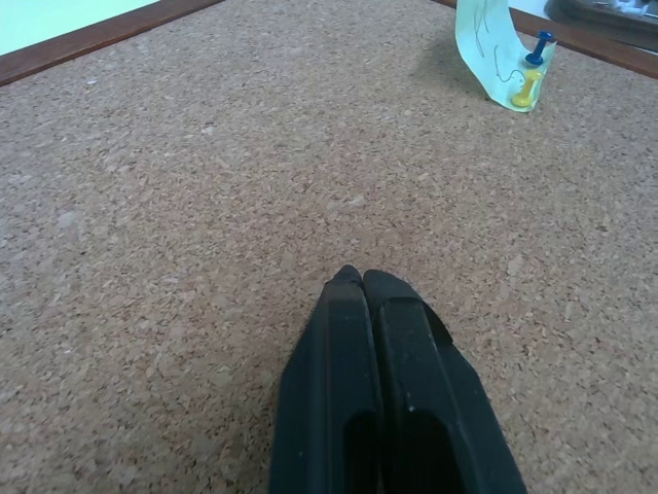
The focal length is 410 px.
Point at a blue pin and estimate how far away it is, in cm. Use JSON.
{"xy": [533, 59], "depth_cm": 17.1}
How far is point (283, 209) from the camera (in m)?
0.121
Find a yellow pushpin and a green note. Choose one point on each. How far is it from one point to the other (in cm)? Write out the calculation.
Yellow pushpin: pixel (521, 100), depth ≈ 15.9 cm
Green note: pixel (491, 50), depth ≈ 16.6 cm
Difference in the image plane ≈ 2.5 cm
Depth difference = 16.6 − 15.9 = 0.7 cm
Total distance = √(difference in the image plane² + depth difference²) = √(2.5² + 0.7²) = 2.6 cm
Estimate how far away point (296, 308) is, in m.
0.102
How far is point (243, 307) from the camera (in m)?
0.101
